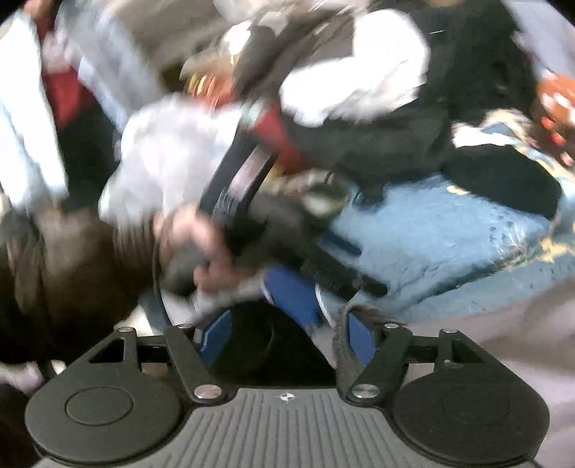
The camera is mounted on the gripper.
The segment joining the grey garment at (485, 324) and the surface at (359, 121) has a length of 501 mm.
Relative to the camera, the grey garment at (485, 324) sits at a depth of 235 mm.
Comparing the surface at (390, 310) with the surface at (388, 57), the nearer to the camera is the surface at (390, 310).
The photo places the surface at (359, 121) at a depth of 552 mm.
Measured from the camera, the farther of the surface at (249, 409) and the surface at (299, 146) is the surface at (299, 146).
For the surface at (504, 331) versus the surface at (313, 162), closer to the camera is the surface at (504, 331).
